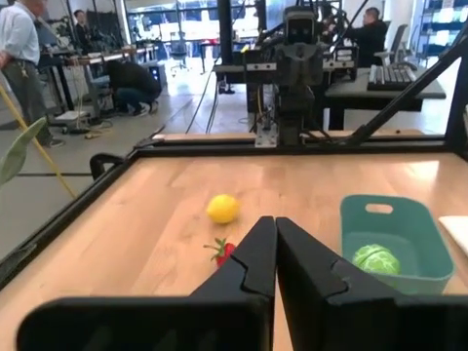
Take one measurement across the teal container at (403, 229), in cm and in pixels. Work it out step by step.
Real size ~ 12.1 cm
Edge pixels: (341, 244), (445, 244)
Size in the image = 445 - 341 = 104 px
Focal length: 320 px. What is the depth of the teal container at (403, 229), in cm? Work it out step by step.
Distance = focal length * real size / size in the image = 320 * 12.1 / 104 = 37.2 cm
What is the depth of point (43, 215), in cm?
210.3
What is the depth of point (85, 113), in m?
3.69
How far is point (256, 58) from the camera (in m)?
0.52
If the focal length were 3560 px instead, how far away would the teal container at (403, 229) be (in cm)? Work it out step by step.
Distance = focal length * real size / size in the image = 3560 * 12.1 / 104 = 414.2 cm
